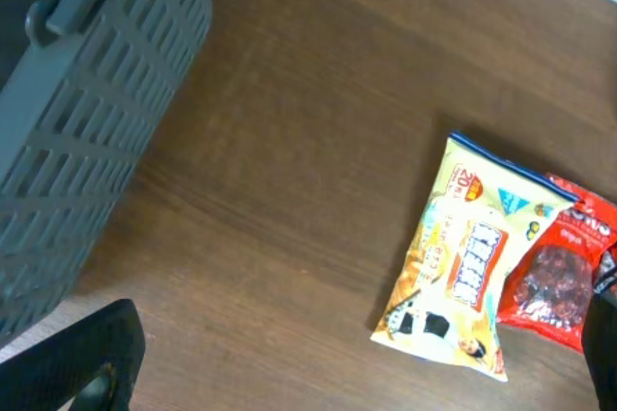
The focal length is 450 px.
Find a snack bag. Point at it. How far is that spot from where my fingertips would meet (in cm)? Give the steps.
Where the fingertips would meet: pixel (362, 322), depth ≈ 9.5 cm
Snack bag: pixel (495, 204), depth ≈ 43.5 cm
Ahead = object depth - fingertip depth = 43.5 - 9.5 = 34.0 cm
Right of the fingertips ≈ 12.5 cm
Down from the fingertips ≈ 0.6 cm
Straight-line distance = √(ahead² + right² + down²) = √(34.0² + 12.5² + 0.6²) = 36.2 cm
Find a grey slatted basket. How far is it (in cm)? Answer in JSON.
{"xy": [22, 204], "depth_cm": 23.7}
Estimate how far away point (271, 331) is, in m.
0.440
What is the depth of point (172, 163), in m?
0.442
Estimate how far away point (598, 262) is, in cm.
46.8
